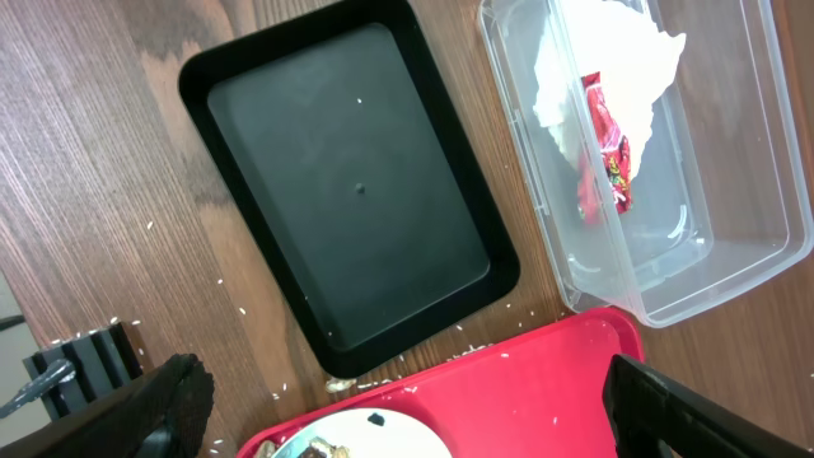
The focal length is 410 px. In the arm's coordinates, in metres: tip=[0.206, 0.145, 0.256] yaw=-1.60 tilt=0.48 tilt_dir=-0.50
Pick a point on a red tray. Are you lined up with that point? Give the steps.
Red tray: pixel (506, 401)
Where the gripper would land: (335, 258)
Gap right in the image ≈ 0.165 m
Gap up in the image ≈ -0.143 m
Image right, in the arm's axes = (cos(yaw), sin(yaw)) = (cos(-1.60), sin(-1.60)) = (-0.029, -1.000)
Image up, in the arm's axes = (-sin(yaw), cos(yaw)) = (1.000, -0.029)
Move = gap right × image right + gap up × image up = 0.165 × (-0.029, -1.000) + (-0.143) × (1.000, -0.029) = (-0.148, -0.161) m
Goal = tip + move = (0.206, 0.145) + (-0.148, -0.161) = (0.058, -0.016) m
Length of the move = √((-0.148)² + (-0.161)²) = 0.219 m
Lined up (within 0.02 m)? 0.219 ≥ 0.02, so no
